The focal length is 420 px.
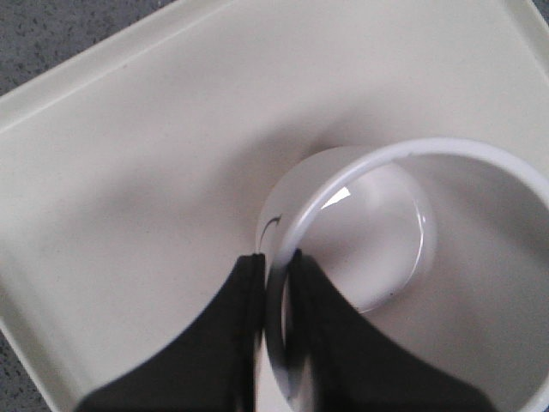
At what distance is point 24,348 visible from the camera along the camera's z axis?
0.186m

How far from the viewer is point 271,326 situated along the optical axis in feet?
0.360

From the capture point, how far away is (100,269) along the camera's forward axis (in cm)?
20.1

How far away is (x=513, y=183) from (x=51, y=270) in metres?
0.194

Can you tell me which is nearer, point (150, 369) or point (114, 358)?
point (150, 369)

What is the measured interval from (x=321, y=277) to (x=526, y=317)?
85mm

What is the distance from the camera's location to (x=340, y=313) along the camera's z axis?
0.086 metres

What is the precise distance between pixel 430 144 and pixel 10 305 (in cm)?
18.9

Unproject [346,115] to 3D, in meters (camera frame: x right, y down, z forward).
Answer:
(0.037, -0.037, 0.220)

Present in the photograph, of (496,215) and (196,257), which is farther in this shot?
(196,257)

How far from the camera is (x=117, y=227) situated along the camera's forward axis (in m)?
0.203

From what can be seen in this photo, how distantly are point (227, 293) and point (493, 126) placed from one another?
0.192m

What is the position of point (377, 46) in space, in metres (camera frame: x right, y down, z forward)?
(0.054, -0.074, 0.224)

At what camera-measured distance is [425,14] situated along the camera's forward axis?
22.8cm

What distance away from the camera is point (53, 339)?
19.5cm

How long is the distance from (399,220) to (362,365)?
0.136m

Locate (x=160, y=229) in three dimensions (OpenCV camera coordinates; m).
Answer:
(-0.056, 0.021, 0.205)

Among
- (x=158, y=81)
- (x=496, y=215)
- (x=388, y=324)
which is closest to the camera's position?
(x=496, y=215)

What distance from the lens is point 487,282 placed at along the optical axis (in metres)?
0.160

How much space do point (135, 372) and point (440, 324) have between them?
14.2 centimetres

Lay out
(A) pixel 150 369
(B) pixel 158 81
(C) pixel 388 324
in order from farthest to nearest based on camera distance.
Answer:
(B) pixel 158 81 → (C) pixel 388 324 → (A) pixel 150 369

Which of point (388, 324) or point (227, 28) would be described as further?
point (227, 28)

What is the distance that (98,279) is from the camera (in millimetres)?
200
